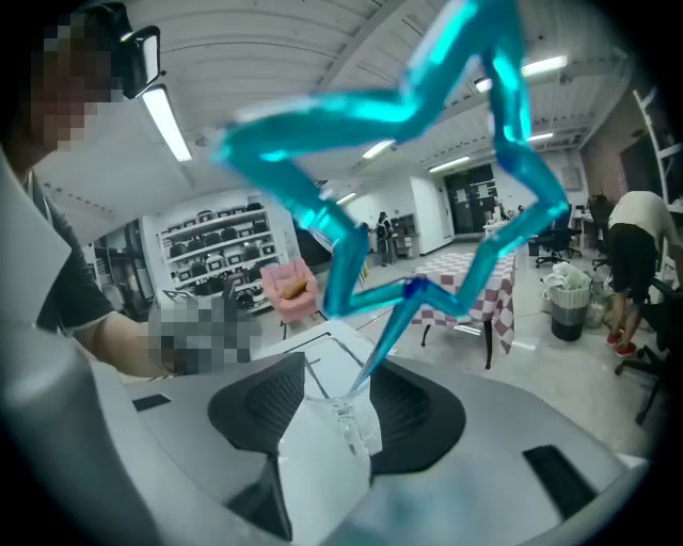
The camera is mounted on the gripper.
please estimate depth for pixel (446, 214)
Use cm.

507.6

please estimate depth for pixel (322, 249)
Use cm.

631.3

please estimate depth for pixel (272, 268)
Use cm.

224.2

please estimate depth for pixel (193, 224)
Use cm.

222.3

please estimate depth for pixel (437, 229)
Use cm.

476.1

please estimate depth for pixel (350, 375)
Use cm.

23.0

